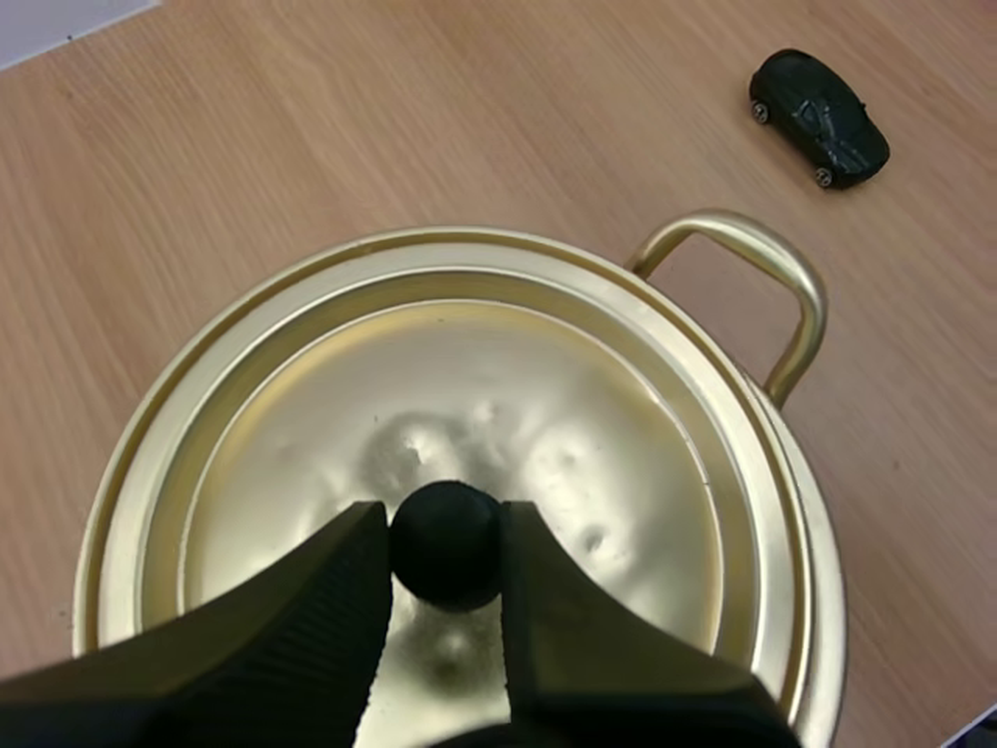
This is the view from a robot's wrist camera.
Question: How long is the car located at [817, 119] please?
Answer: Around 6.7 cm.

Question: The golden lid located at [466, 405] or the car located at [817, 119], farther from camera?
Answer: The car.

